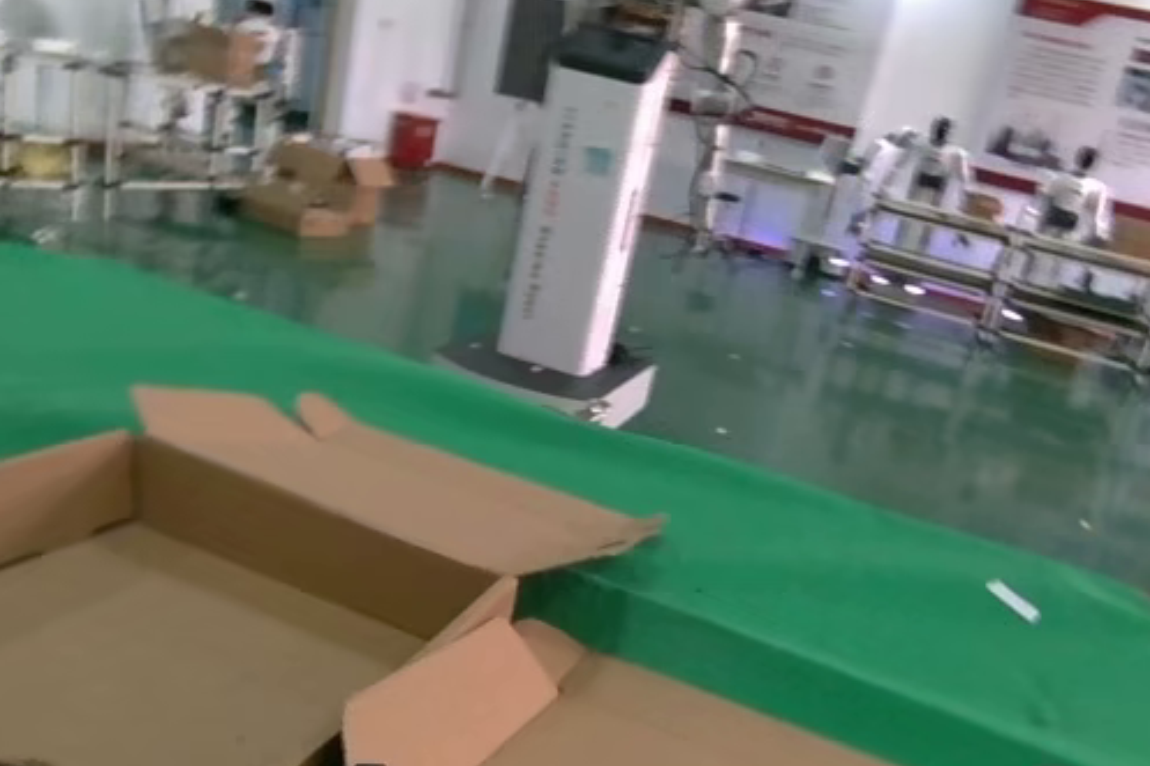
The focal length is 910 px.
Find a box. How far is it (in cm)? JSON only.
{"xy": [322, 193], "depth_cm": 492.5}
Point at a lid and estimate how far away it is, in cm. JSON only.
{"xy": [482, 517], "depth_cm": 58.9}
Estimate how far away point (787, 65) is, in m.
6.248
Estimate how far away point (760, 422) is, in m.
3.514
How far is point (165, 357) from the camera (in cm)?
76.7
